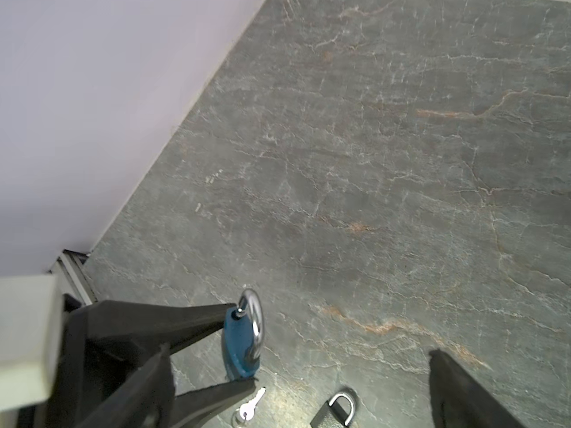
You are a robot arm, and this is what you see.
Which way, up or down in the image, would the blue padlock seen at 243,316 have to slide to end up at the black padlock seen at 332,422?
down

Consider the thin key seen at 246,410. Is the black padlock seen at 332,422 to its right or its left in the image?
right

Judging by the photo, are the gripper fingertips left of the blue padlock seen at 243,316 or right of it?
right

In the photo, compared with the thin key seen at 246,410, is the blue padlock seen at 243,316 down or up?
up

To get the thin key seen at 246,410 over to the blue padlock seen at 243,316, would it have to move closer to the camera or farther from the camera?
closer

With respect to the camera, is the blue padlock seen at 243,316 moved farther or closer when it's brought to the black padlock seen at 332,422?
farther

